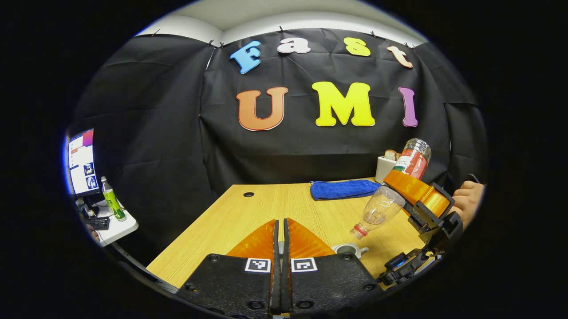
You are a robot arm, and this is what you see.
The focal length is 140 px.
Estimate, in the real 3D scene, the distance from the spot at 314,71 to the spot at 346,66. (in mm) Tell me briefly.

Roughly 225 millimeters.

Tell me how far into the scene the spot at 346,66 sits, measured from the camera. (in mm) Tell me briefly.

Depth: 636 millimeters.

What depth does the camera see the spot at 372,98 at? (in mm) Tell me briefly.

633 millimeters, roughly.

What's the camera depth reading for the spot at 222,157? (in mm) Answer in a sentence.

I'd estimate 831 millimeters.

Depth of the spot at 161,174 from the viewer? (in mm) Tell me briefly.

Depth: 556 millimeters.

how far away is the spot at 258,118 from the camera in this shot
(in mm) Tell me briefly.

Around 763 millimeters.

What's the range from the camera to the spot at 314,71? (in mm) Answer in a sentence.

It's roughly 678 millimeters from the lens.

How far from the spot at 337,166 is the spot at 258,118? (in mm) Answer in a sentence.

It comes to 538 millimeters.

